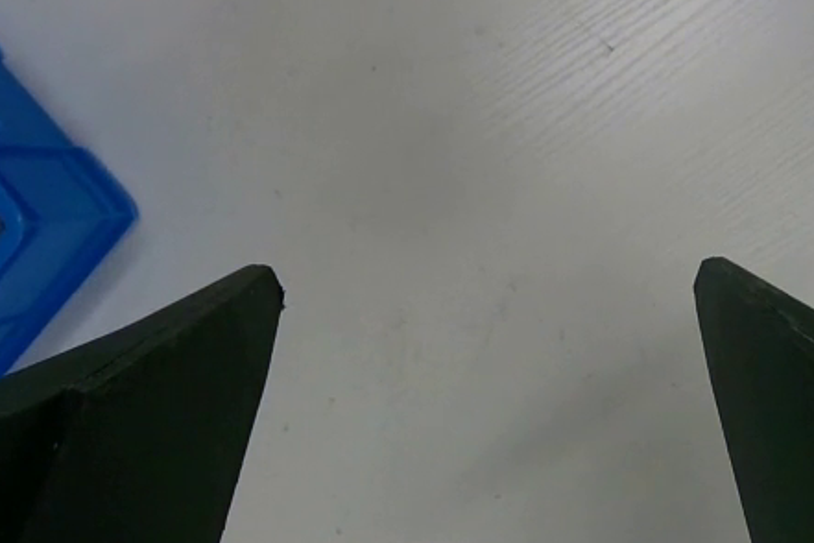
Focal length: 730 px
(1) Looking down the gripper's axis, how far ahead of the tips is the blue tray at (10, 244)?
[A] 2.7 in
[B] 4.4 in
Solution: [B] 4.4 in
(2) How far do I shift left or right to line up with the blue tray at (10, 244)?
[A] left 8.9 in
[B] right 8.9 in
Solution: [A] left 8.9 in
